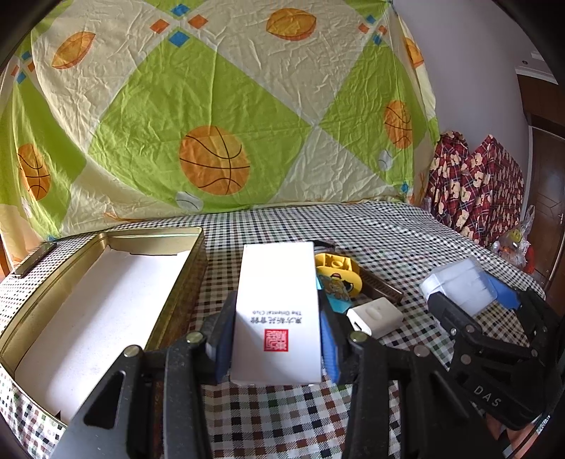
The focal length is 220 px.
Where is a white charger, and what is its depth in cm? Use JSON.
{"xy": [374, 316], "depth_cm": 17.7}
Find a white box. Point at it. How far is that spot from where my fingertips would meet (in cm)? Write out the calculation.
Where the fingertips would meet: pixel (275, 297), depth: about 13.1 cm
White box: pixel (277, 311), depth: about 9.7 cm
Ahead = object depth - fingertip depth = 9.7 - 13.1 = -3.4 cm
Right of the fingertips: about 0.1 cm
Down from the fingertips: about -0.2 cm
Total distance = sqrt(ahead^2 + right^2 + down^2) = sqrt((-3.4)^2 + 0.1^2 + (-0.2)^2) = 3.4 cm
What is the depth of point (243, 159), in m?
0.45
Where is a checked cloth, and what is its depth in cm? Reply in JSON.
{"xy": [283, 424], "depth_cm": 10.8}
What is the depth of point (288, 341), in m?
0.09
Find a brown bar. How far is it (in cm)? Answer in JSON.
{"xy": [383, 288], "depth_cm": 23.0}
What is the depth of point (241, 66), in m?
0.35
